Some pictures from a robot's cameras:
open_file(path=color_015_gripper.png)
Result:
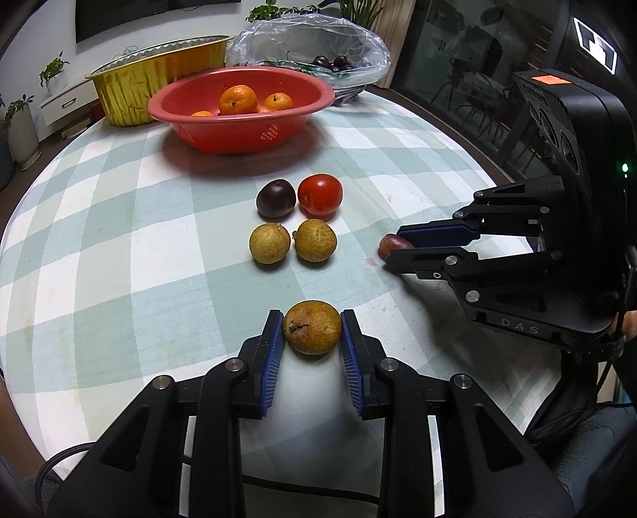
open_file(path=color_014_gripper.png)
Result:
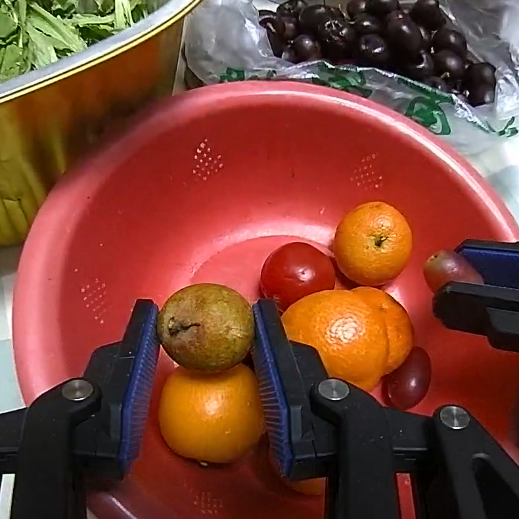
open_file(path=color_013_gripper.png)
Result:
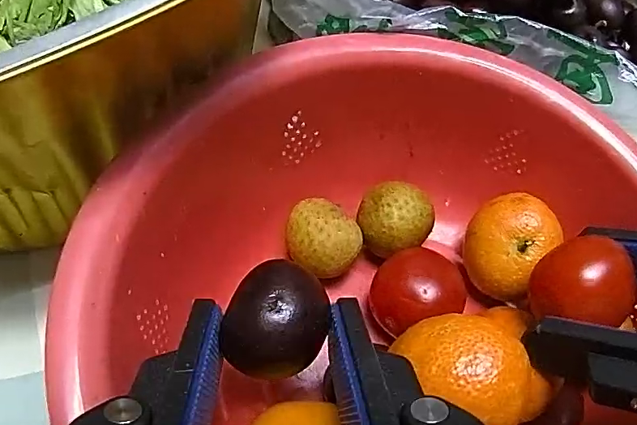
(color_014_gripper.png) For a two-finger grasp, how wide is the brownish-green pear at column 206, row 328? ~26 millimetres
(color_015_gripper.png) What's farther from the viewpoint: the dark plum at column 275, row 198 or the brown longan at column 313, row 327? the dark plum
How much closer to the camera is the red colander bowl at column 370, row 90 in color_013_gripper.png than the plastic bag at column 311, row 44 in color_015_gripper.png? 166 millimetres
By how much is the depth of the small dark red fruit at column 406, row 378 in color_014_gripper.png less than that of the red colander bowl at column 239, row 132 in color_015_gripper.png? 36 millimetres
